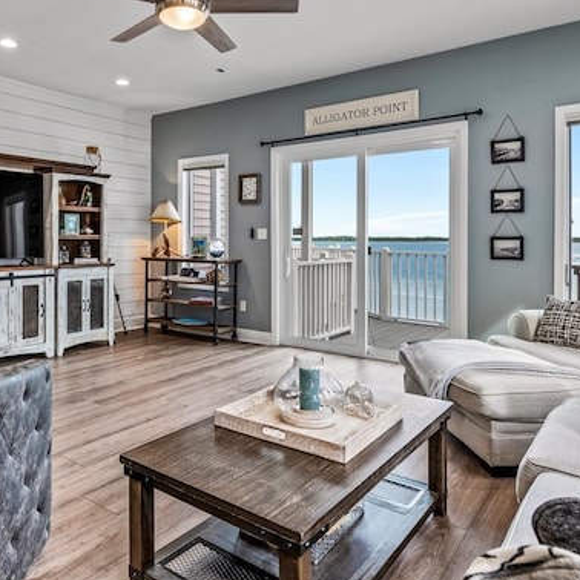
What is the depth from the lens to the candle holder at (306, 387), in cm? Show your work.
Edge pixels: (306, 354), (306, 428)
True size parallel to the image plane ≈ 24.8 cm
Size in the image = 428 − 354 = 74 px
Focal length ≈ 510 px
Depth = focal length × true size / size in the image = 510 × 24.8 / 74 = 170.9 cm
